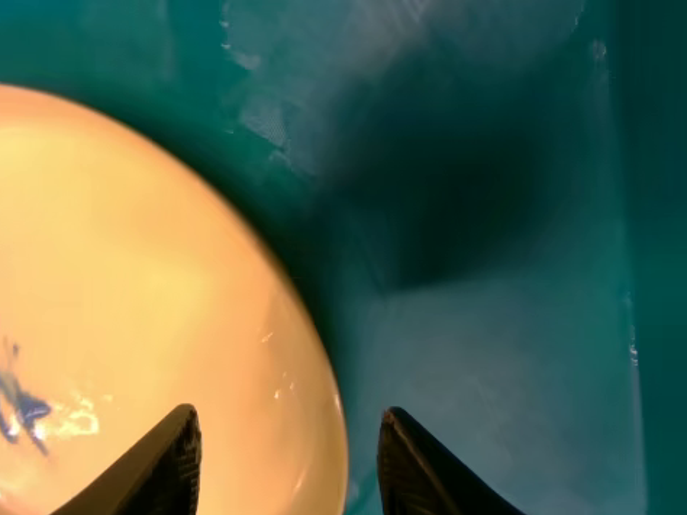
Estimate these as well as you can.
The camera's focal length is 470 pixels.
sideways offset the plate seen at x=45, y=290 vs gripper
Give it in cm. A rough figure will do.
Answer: 8 left
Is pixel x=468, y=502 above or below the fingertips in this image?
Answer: below
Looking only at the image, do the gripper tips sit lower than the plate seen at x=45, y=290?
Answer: yes
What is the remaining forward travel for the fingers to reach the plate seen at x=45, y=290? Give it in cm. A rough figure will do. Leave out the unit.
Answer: 6
